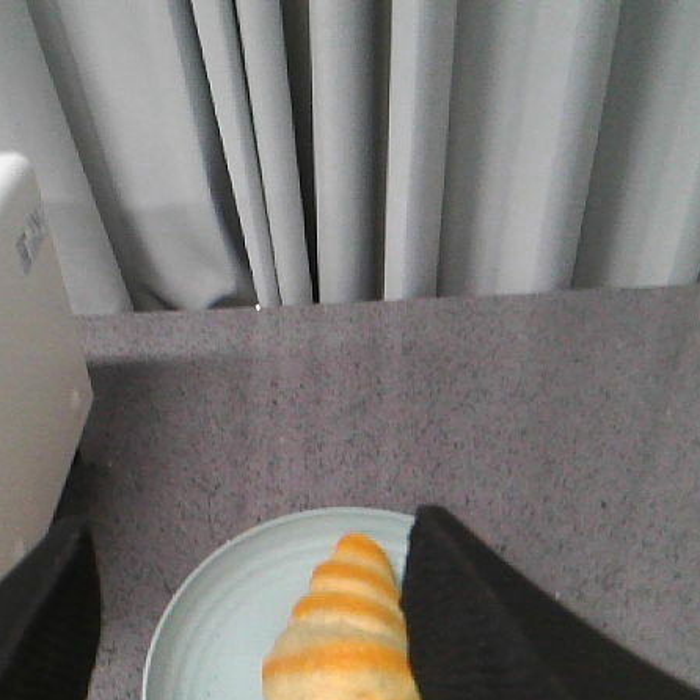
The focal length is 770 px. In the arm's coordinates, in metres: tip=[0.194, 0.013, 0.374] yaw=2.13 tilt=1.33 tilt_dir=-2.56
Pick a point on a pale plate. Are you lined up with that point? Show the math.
Pale plate: at (218, 628)
Where the gripper would land if it went straight down: below the image
Gap right in the image ≈ -0.046 m
Gap up in the image ≈ 0.176 m
Image right, in the arm's axes = (cos(yaw), sin(yaw)) = (cos(2.13), sin(2.13)) = (-0.531, 0.848)
Image up, in the arm's axes = (-sin(yaw), cos(yaw)) = (-0.848, -0.531)
Move = gap right × image right + gap up × image up = -0.046 × (-0.531, 0.848) + 0.176 × (-0.848, -0.531) = (-0.125, -0.132) m
New position = tip + move = (0.194, 0.013) + (-0.125, -0.132) = (0.069, -0.119) m
Length of the move = √((-0.125)² + (-0.132)²) = 0.182 m
Lined up (within 0.02 m)? 0.182 ≥ 0.02, so no
